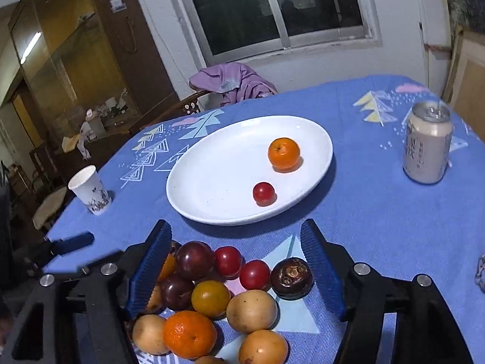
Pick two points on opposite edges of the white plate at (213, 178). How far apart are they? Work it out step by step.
Actual size ≈ 24.8 cm
Edges: (168, 200), (332, 141)
Apparent size = √((332 - 168)² + (200 - 141)²) = 174 px
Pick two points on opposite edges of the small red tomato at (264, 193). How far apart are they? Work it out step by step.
Actual size ≈ 2.8 cm
Edges: (253, 198), (274, 190)
Apparent size = √((274 - 253)² + (198 - 190)²) = 22 px
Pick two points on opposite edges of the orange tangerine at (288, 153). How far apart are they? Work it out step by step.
Actual size ≈ 4.7 cm
Edges: (268, 159), (300, 151)
Apparent size = √((300 - 268)² + (159 - 151)²) = 33 px
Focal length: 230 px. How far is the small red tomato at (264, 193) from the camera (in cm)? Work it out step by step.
Depth = focal length × actual size / apparent size = 230 × 2.8 / 22 = 29.3 cm
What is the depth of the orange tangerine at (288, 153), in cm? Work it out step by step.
Depth = focal length × actual size / apparent size = 230 × 4.7 / 33 = 32.8 cm
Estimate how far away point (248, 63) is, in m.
1.380
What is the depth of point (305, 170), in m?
0.321
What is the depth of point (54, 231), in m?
0.399
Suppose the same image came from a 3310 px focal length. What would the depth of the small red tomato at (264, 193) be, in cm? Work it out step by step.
Depth = focal length × actual size / apparent size = 3310 × 2.8 / 22 = 421.3 cm
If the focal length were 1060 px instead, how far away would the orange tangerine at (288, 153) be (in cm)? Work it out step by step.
Depth = focal length × actual size / apparent size = 1060 × 4.7 / 33 = 151.0 cm
